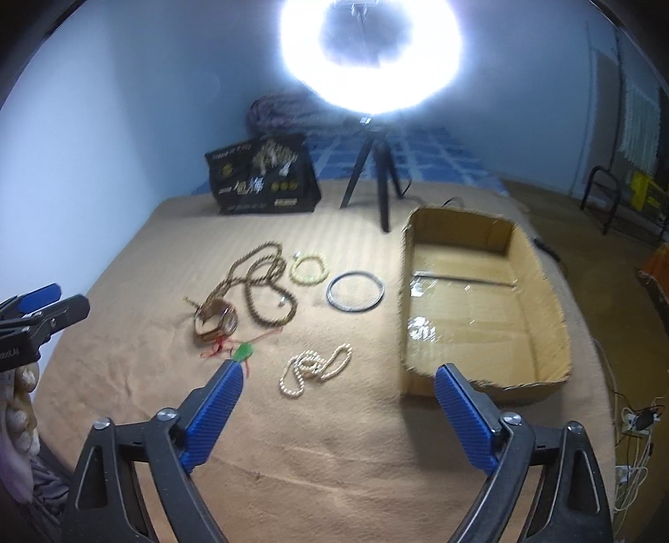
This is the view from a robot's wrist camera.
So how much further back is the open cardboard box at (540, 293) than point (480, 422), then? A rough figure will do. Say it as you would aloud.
one hundred seventy-one millimetres
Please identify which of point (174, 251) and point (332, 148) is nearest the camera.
point (174, 251)
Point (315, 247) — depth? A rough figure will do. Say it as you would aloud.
four hundred ten millimetres
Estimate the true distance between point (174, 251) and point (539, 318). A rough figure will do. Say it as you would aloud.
six hundred twenty-nine millimetres
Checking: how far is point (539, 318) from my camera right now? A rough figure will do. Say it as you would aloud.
two hundred thirty millimetres
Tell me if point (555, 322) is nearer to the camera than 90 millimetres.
no
